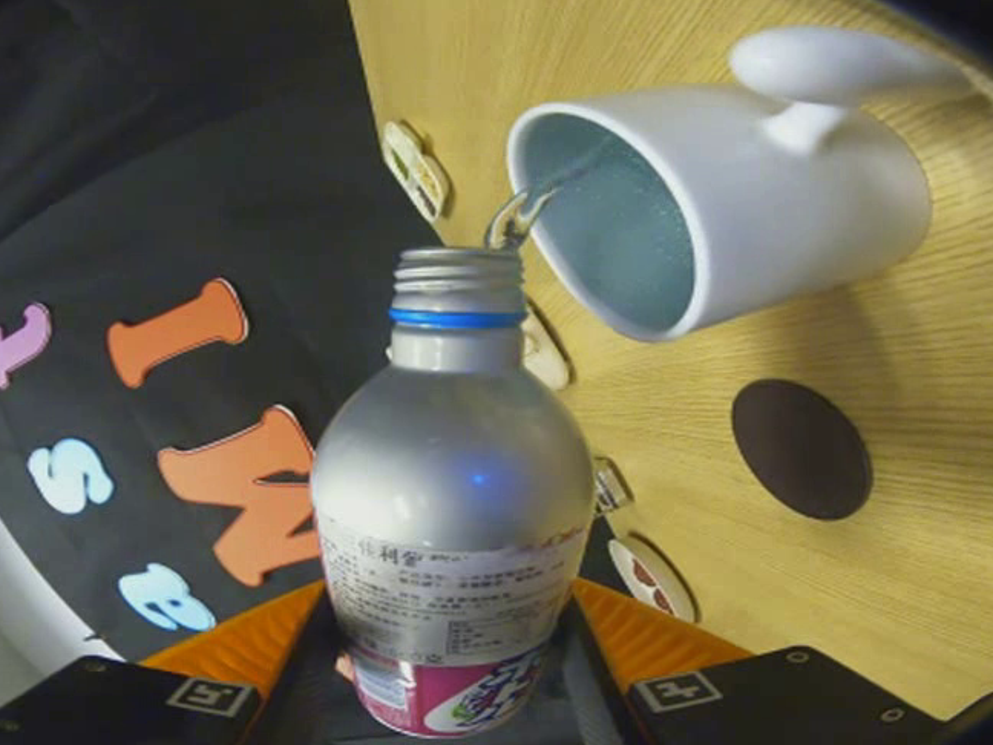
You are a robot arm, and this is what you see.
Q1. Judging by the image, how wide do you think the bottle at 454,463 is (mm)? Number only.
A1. 59

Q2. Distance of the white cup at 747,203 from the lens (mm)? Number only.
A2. 89

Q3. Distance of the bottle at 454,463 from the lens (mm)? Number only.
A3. 92

